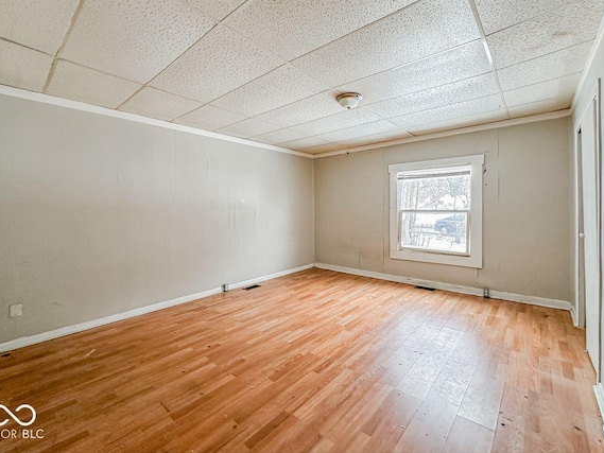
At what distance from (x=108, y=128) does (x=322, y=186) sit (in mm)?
3846

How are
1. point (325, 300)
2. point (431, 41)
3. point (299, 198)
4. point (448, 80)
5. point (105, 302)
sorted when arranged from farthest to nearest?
point (299, 198) > point (325, 300) > point (105, 302) > point (448, 80) > point (431, 41)

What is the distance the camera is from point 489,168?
3980mm

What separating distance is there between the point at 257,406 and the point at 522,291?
3.82 m

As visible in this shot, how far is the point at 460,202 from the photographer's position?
14.1 feet

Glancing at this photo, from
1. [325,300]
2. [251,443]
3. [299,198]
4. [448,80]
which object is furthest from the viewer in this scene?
[299,198]

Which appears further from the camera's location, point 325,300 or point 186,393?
point 325,300

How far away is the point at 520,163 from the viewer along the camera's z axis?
374cm

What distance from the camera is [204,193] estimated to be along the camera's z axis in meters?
4.18

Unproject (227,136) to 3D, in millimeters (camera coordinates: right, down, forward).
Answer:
(-1179, -1434, 4452)

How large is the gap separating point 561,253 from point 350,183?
3283 millimetres

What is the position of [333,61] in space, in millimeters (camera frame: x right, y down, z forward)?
(252, -1309, 2209)

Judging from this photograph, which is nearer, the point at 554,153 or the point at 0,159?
the point at 0,159

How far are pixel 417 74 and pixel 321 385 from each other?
2.68m

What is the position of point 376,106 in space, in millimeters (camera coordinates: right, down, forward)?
(856, -1382, 3217)

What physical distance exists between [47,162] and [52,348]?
1831mm

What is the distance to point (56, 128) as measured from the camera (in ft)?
9.52

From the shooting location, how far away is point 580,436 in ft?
5.15

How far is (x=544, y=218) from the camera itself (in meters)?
3.60

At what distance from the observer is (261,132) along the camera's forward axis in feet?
14.0

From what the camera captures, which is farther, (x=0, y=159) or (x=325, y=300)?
(x=325, y=300)

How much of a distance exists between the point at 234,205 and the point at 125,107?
1958mm

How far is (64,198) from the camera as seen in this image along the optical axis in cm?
296
